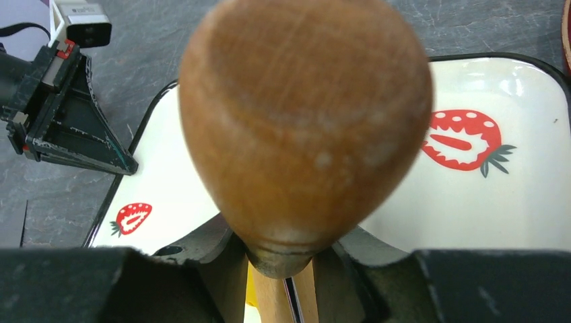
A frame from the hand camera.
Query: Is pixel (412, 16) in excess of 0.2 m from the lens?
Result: yes
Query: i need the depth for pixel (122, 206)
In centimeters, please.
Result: The depth is 28.4 cm.
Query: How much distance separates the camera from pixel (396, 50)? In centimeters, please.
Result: That's 5.0 cm.
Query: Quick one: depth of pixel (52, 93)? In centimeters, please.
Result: Somewhere near 25.3 cm.
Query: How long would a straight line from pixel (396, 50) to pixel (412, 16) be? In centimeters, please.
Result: Around 25.4 cm, point to point.
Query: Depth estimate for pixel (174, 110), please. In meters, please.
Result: Around 0.313 m.
